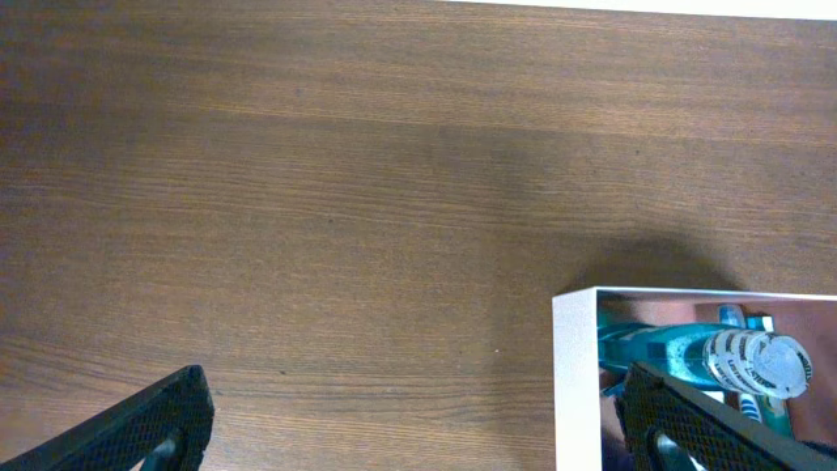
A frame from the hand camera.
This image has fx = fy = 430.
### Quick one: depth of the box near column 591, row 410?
284 mm

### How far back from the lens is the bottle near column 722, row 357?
226 mm

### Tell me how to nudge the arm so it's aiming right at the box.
right by 116 mm / down by 158 mm

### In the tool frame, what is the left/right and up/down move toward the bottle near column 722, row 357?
right by 163 mm / down by 86 mm

